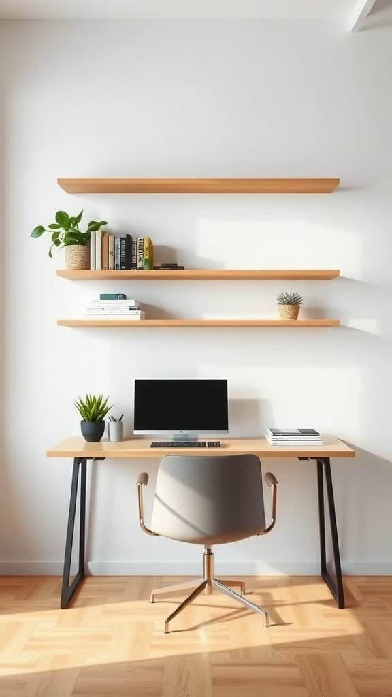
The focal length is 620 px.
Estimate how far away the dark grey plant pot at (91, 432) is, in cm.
322.7
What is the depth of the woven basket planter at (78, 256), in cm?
329.9
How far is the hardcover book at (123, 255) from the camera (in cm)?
329.7
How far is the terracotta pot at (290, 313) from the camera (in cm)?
333.2
